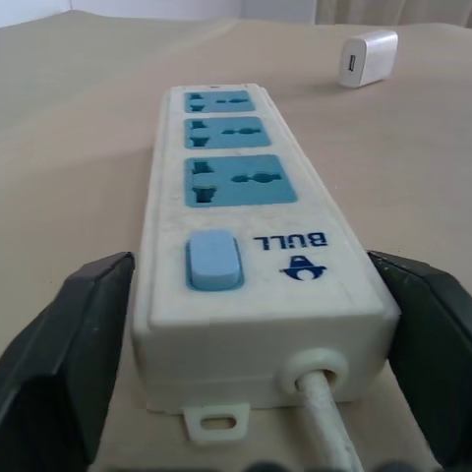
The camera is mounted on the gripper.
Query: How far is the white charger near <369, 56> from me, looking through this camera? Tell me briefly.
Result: The white charger near <369, 56> sits 29.1 cm from the camera.
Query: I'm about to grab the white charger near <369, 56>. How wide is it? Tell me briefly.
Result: The white charger near <369, 56> is roughly 4.4 cm across.
